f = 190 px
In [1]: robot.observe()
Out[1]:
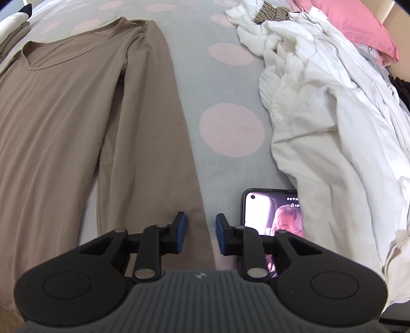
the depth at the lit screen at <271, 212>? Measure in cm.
16.5 centimetres
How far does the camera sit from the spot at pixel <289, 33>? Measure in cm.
19.7 centimetres
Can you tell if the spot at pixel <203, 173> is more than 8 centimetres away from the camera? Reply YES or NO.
YES
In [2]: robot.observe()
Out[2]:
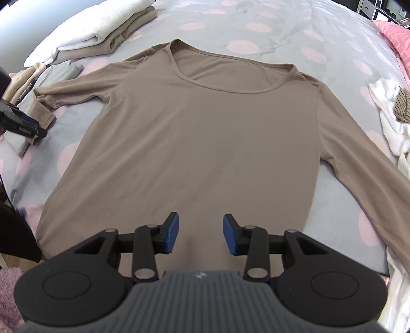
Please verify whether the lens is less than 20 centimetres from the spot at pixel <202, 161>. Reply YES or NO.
NO
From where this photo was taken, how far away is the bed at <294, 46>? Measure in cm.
36.7 centimetres
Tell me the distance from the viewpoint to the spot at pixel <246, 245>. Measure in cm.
8.8 centimetres
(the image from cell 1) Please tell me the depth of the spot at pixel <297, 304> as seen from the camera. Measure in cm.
3.9 centimetres
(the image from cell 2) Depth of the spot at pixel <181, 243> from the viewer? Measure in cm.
21.1 centimetres
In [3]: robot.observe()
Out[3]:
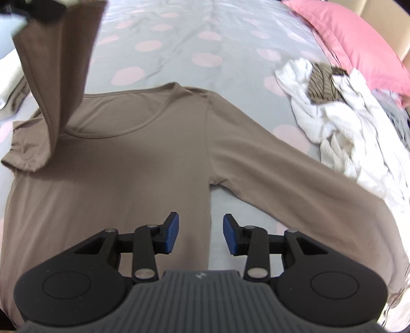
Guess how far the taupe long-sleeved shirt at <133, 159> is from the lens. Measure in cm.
26.1 centimetres
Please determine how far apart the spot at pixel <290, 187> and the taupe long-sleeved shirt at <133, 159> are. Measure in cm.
22.2 centimetres
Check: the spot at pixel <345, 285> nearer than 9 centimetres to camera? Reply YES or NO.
YES
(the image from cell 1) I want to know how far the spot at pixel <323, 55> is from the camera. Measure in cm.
19.5 centimetres
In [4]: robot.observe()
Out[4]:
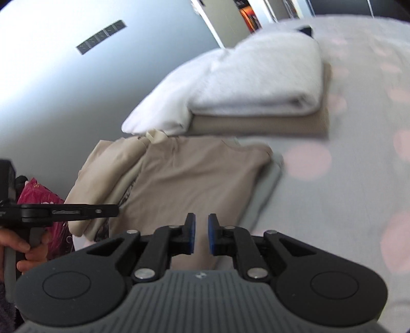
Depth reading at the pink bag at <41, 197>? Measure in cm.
82.6 centimetres
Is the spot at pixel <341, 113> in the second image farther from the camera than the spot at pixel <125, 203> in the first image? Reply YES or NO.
YES
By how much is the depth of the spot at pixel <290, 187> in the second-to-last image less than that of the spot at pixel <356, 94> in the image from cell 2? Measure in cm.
5.5 centimetres
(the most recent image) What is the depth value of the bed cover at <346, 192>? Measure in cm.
18.4 centimetres
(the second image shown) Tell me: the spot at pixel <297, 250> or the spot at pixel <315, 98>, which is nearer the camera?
the spot at pixel <297, 250>
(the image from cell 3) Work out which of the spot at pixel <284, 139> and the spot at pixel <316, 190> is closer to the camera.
the spot at pixel <316, 190>
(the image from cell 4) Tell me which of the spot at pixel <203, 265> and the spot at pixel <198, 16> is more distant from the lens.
the spot at pixel <198, 16>
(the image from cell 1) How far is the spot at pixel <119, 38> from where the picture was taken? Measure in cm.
25.1 centimetres
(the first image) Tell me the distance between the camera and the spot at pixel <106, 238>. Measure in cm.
7.7 centimetres
